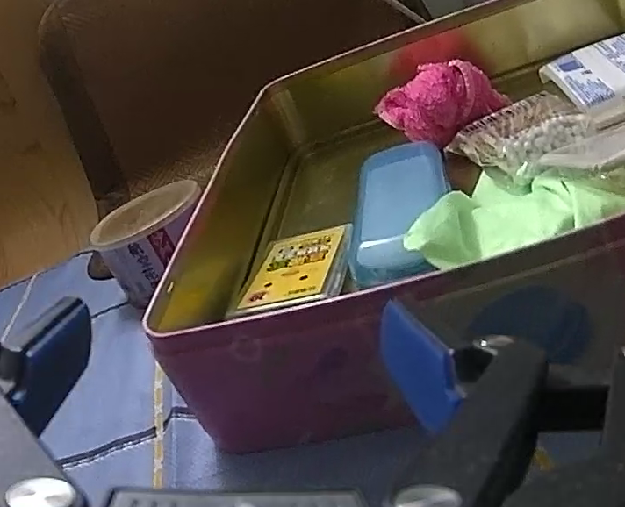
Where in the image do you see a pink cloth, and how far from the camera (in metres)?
(435, 101), 0.391 metres

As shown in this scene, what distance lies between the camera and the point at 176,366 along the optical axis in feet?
0.830

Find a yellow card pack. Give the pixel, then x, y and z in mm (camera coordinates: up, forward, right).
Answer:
[295, 272], at (-10, 342, -9)

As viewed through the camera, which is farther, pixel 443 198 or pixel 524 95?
pixel 524 95

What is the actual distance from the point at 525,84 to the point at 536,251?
297 mm

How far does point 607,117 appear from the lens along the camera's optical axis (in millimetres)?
356

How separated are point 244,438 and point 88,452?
0.320 feet

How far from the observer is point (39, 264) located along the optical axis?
2.095 feet

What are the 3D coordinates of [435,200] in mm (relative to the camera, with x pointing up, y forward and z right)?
(24, 306, 59)

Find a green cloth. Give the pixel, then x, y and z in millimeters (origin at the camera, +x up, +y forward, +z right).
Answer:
(497, 219), at (13, 281, 82)

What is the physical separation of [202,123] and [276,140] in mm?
158

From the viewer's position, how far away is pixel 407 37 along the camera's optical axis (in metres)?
0.463

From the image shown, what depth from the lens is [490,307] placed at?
0.215 m

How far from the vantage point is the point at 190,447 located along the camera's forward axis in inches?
11.38

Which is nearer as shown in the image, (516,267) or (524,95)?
(516,267)

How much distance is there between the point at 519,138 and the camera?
34.0cm

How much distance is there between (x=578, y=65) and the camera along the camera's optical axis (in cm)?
40.9

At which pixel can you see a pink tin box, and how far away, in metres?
(558, 294), 0.209 metres

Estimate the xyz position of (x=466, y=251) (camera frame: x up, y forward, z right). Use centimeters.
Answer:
(0.0, 27.0, 6.5)

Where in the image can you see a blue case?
[396, 210]

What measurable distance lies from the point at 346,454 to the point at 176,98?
447 mm

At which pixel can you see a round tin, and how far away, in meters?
(141, 241), 0.407 meters

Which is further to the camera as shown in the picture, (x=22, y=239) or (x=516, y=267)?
(x=22, y=239)
